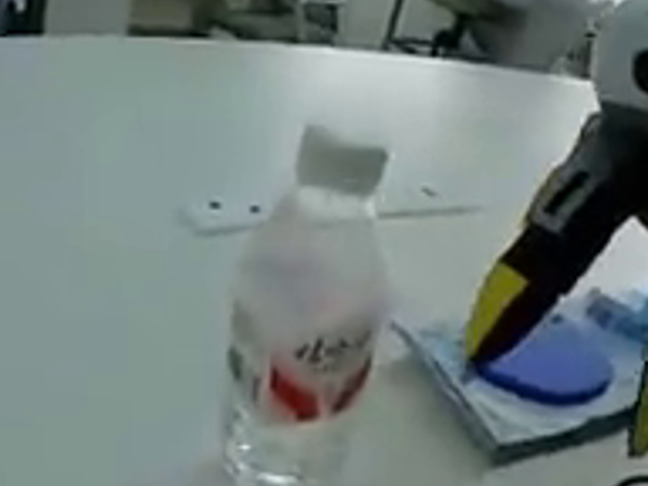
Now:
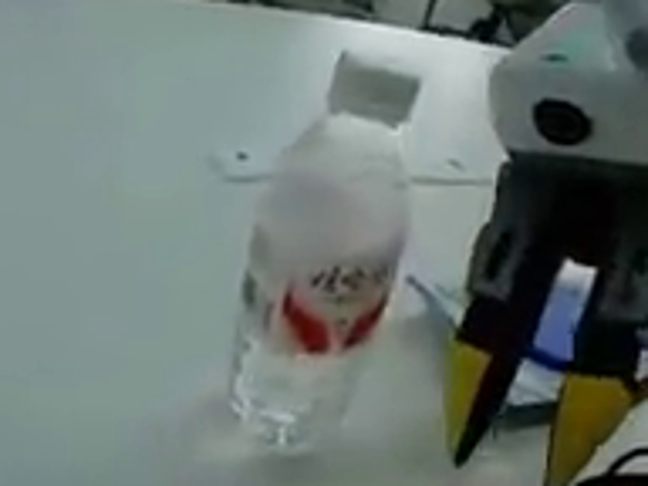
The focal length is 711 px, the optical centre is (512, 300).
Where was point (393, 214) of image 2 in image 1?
[368, 274]
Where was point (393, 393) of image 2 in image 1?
[385, 446]
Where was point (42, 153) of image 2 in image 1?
[15, 217]
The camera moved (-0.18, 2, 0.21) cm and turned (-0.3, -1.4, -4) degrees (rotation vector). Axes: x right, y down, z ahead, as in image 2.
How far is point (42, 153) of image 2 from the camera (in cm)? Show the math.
In image 1: (15, 217)
Lens distortion: too large to triangulate
Depth ≈ 42.7 cm
